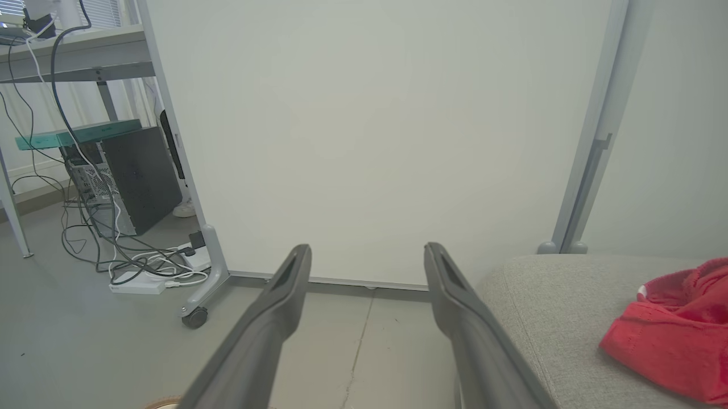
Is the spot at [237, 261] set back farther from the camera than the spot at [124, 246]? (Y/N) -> N
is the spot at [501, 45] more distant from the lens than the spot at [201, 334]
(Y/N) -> N
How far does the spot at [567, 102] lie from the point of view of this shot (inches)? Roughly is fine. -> 22 in
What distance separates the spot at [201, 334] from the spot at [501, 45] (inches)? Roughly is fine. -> 40 in
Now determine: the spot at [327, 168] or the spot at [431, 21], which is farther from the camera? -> the spot at [327, 168]
